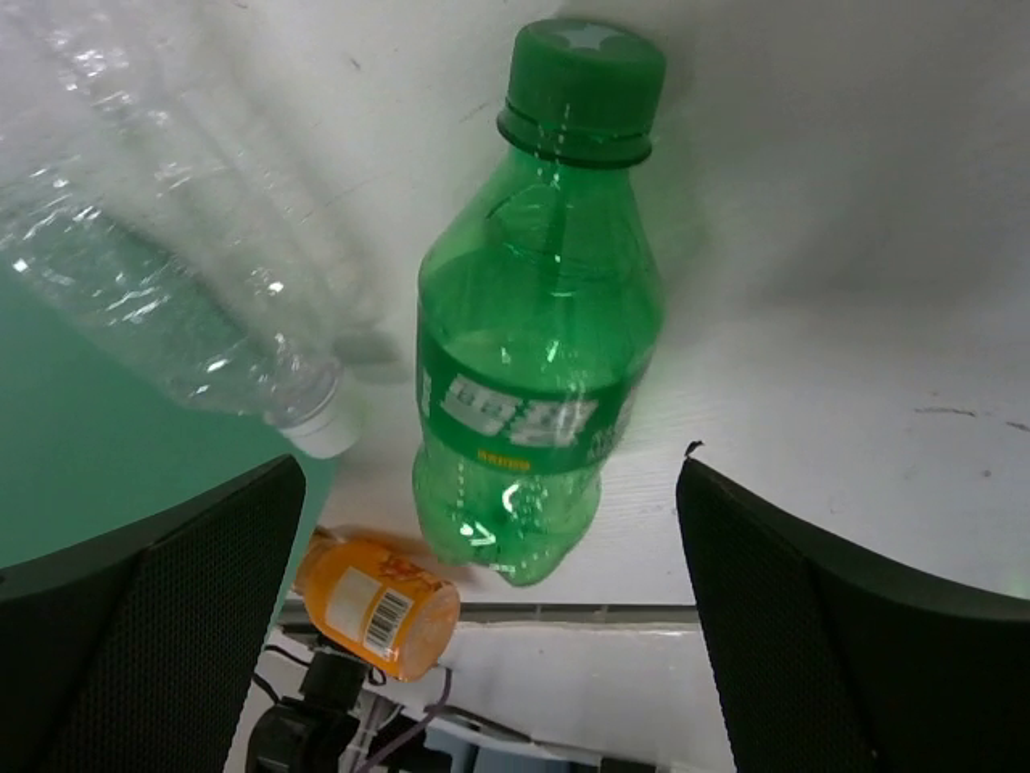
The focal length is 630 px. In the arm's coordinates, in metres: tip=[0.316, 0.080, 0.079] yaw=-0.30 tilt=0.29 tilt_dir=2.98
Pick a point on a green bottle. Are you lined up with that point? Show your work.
Green bottle: pixel (541, 369)
Where the gripper would land: (497, 443)
Error right in the image ≈ 0.009 m
Error up in the image ≈ 0.022 m
Image right, in the arm's axes = (cos(yaw), sin(yaw)) = (cos(-0.30), sin(-0.30)) = (0.955, -0.296)
Image up, in the arm's axes = (-sin(yaw), cos(yaw)) = (0.296, 0.955)
Move = error right · image right + error up · image up = 0.009 · (0.955, -0.296) + 0.022 · (0.296, 0.955) = (0.015, 0.018) m
Target = tip + move = (0.316, 0.080) + (0.015, 0.018) = (0.331, 0.098) m
Length of the move = √(0.015² + 0.018²) = 0.023 m
Lined up (within 0.02 m)? 0.023 ≥ 0.02, so no
